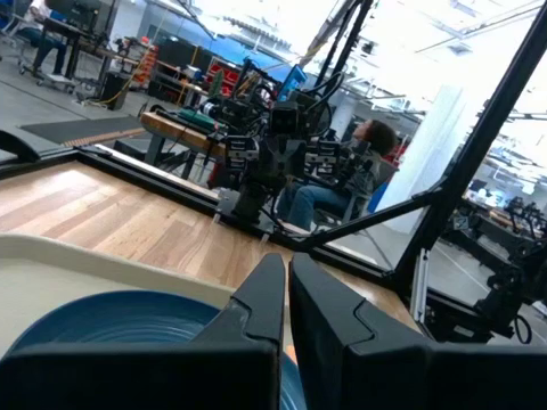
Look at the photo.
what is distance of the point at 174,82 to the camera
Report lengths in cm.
~506.4 centimetres
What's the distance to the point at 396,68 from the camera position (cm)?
~509.1 centimetres
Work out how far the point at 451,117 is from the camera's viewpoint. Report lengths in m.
~4.720 metres
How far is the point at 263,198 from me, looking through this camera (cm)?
~76.6 centimetres
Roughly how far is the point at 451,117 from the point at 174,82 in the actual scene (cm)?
~368.1 centimetres
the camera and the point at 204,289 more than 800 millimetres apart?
no
